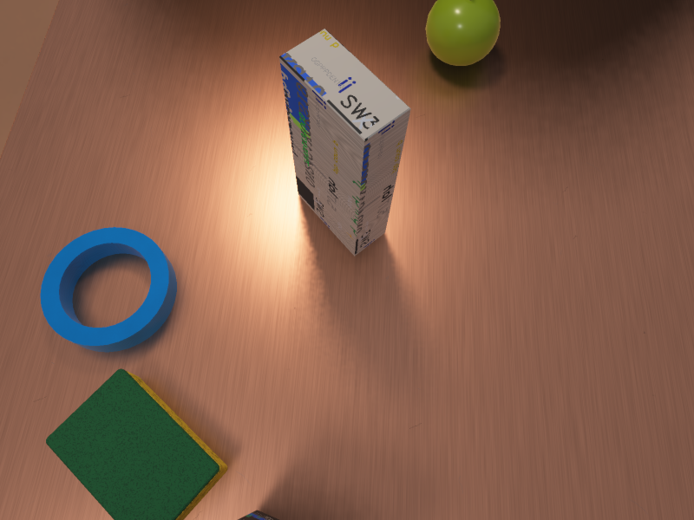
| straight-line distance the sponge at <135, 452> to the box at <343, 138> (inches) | 10.6 |
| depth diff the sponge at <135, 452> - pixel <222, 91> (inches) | -6.7 |
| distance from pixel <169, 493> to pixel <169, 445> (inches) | 1.3 |
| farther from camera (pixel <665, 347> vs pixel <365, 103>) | pixel <665, 347> |
